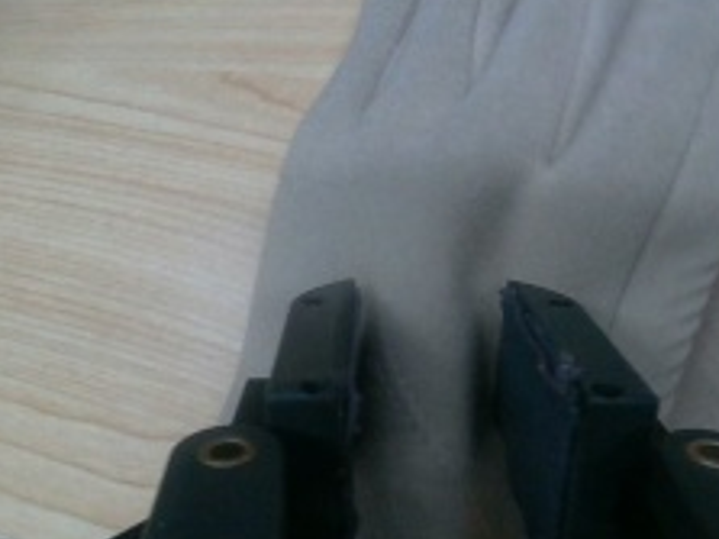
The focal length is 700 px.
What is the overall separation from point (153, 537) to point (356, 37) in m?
0.147

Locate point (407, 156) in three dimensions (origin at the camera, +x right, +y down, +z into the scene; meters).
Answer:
(0.010, -0.022, 0.141)

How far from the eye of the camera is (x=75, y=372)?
157mm

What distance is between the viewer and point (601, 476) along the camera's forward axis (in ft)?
0.241

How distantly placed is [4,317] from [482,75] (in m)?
0.125

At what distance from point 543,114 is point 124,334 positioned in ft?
0.337

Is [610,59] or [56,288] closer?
[610,59]

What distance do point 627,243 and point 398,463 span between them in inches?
2.03

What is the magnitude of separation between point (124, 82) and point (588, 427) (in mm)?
173

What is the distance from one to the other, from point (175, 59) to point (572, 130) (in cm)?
12.0

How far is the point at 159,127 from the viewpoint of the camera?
7.50 inches

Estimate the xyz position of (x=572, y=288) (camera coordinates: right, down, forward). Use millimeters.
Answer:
(35, 3, 115)

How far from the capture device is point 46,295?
0.169m

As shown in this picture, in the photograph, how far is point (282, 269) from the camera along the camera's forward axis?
14.1 cm

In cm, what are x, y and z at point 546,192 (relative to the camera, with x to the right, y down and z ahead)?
(3.3, -1.4, 12.5)

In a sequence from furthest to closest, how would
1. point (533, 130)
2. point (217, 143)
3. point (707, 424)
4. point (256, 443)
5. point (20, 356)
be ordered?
1. point (217, 143)
2. point (20, 356)
3. point (533, 130)
4. point (707, 424)
5. point (256, 443)

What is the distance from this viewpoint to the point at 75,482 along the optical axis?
0.469ft

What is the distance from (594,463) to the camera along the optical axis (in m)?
0.073

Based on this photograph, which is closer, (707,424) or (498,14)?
(707,424)

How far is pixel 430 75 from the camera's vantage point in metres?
0.160

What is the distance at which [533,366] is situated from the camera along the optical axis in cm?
8.7

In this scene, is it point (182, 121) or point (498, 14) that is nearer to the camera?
point (498, 14)

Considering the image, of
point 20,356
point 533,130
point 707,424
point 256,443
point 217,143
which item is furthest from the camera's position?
point 217,143
